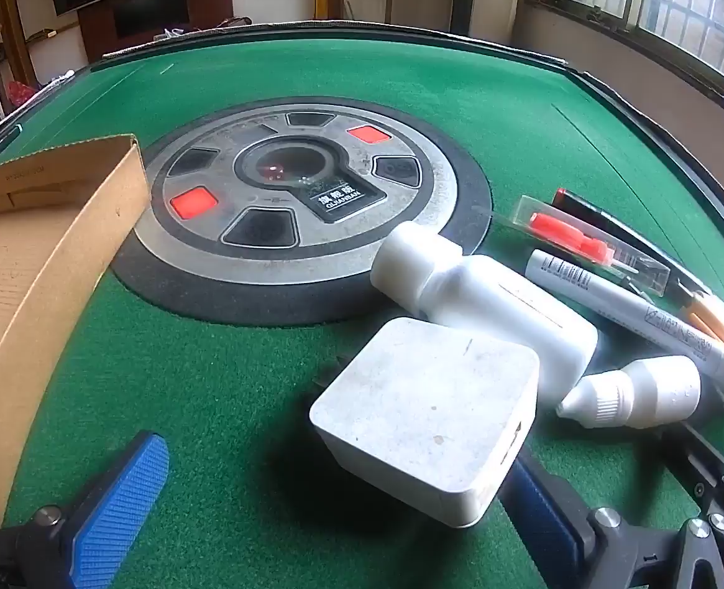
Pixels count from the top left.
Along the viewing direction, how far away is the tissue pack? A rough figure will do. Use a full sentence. No tissue pack in view, so I can't say.
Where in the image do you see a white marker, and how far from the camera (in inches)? <645, 324>, 5 inches
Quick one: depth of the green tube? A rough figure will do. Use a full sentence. I don't see the green tube anywhere in the frame.
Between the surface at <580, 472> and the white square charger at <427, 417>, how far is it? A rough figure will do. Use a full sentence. Going straight from the white square charger at <427, 417> to the surface at <580, 472> covers 3 inches.
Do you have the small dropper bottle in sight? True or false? true
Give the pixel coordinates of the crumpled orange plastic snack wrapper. This image doesn't seem to have a crumpled orange plastic snack wrapper in it.
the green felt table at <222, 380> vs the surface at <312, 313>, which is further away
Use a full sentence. Of the pair the green felt table at <222, 380> and the surface at <312, 313>, the one farther out is the surface at <312, 313>.
